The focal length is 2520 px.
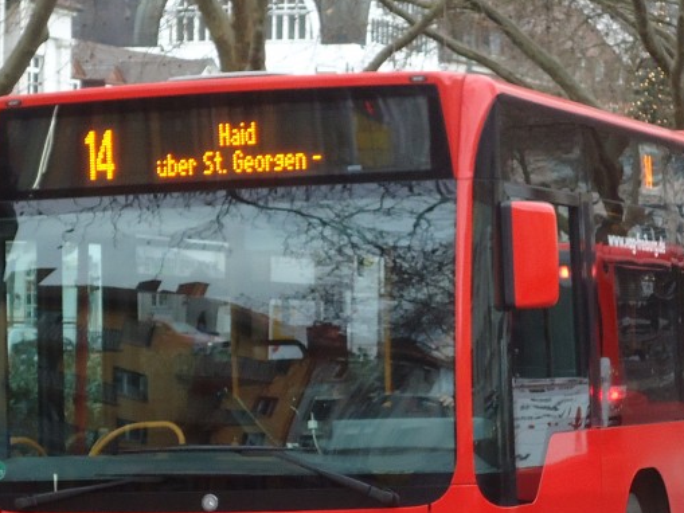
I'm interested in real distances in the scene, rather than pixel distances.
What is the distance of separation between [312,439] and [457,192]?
120cm

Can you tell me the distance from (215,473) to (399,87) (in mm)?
1802

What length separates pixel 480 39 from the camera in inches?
1519

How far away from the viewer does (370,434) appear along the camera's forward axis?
34.1 feet

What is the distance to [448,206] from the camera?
34.5ft

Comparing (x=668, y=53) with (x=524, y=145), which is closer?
(x=524, y=145)

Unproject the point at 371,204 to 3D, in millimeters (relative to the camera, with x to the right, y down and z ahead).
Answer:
(125, -218, 10607)

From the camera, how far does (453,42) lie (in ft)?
113

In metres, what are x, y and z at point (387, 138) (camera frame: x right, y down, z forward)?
(0.19, -0.50, 10.68)

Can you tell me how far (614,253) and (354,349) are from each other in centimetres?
220

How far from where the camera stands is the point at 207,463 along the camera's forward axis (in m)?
10.5

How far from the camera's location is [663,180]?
1317 cm

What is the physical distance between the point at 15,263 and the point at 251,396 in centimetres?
128

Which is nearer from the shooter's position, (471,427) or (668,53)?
(471,427)

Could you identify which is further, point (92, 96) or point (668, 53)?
point (668, 53)

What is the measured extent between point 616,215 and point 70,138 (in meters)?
2.81

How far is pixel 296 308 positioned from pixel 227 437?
0.61 meters

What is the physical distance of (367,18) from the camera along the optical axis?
38597 mm

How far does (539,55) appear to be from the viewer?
3122cm

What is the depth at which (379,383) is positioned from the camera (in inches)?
409

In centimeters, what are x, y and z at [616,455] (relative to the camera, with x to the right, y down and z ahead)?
(130, 94, 1188)
